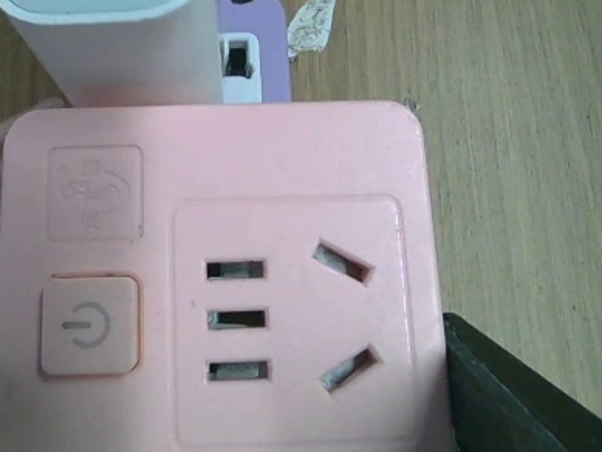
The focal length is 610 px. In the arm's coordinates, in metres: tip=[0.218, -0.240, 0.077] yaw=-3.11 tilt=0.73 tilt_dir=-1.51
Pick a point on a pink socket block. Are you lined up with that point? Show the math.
Pink socket block: at (218, 332)
Where the gripper would land if lowered straight down: (226, 358)
Gap right in the image ~ 0.000 m
Gap up in the image ~ 0.005 m
Image right, in the arm's axes = (cos(yaw), sin(yaw)) = (cos(-3.11), sin(-3.11)) = (-1.000, -0.032)
Image up, in the arm's axes = (-sin(yaw), cos(yaw)) = (0.032, -1.000)
Move = gap right * image right + gap up * image up = 0.000 * (-1.000, -0.032) + 0.005 * (0.032, -1.000) = (0.000, -0.005) m
Goal = tip + move = (0.218, -0.240) + (0.000, -0.005) = (0.218, -0.245) m
Length of the move = sqrt(0.000**2 + (-0.005)**2) = 0.005 m
Lined up (within 0.02 m)? 0.005 < 0.02, so yes
